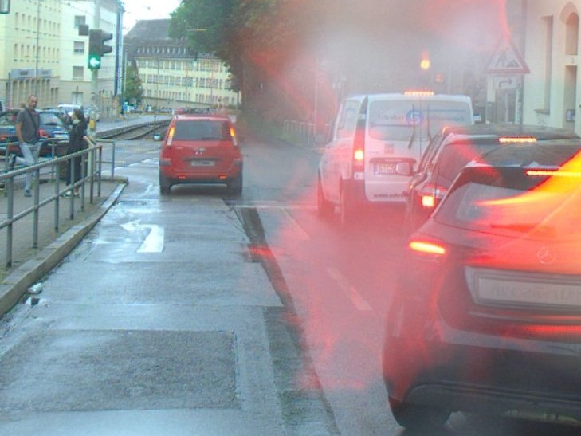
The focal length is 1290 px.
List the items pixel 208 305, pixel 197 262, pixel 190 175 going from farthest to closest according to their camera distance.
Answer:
pixel 190 175 > pixel 197 262 > pixel 208 305

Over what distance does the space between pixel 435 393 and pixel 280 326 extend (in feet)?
12.1

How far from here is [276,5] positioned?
249 feet

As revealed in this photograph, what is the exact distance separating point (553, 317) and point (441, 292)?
20.7 inches

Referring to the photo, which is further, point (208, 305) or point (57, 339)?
point (208, 305)

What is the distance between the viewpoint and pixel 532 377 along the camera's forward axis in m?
5.75

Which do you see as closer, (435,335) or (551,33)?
(435,335)

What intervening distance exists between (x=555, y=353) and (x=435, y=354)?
545 mm

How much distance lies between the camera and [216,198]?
24936 mm

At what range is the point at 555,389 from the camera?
558 cm

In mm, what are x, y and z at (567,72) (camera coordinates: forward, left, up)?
(26043, -5640, 2829)

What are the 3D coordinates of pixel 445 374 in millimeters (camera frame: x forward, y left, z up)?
(5824, -691, -662)

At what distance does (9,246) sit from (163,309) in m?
4.83

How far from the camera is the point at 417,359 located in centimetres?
592

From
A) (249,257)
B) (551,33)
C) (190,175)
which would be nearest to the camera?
(249,257)

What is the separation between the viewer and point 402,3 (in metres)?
54.1

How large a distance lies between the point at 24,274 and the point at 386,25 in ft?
160

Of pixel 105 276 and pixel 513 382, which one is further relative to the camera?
pixel 105 276

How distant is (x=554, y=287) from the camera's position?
18.2 feet

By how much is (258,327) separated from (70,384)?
2128 mm

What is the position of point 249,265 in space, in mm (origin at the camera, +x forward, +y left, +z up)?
(13352, 420, -457)

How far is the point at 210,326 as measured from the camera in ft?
30.2

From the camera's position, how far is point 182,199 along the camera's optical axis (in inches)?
939
